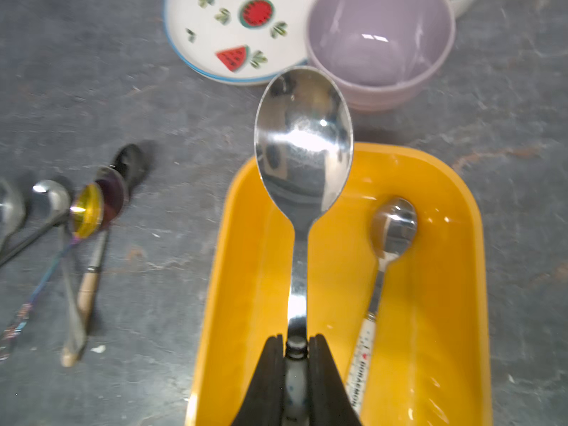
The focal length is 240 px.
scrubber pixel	Not in frame.
camera range to the spot at x=539, y=196	0.20 m.
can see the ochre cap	No.
